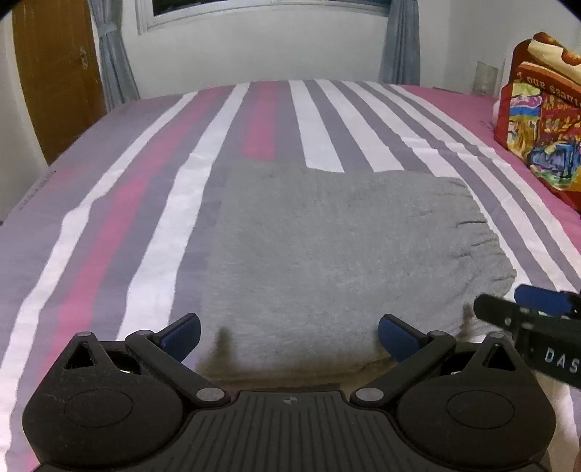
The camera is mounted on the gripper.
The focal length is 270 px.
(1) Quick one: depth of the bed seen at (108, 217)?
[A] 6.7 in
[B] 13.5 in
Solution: [B] 13.5 in
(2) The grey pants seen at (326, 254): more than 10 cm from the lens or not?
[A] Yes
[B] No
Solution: [A] Yes
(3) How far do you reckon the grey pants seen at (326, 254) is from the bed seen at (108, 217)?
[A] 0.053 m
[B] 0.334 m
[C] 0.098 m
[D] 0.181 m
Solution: [B] 0.334 m
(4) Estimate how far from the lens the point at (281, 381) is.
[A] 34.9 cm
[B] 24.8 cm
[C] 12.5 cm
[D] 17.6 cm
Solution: [D] 17.6 cm
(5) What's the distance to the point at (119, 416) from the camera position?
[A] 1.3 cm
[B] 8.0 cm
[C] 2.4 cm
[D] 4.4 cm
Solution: [D] 4.4 cm
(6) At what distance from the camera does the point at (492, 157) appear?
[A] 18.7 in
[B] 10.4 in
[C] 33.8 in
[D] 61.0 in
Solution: [A] 18.7 in
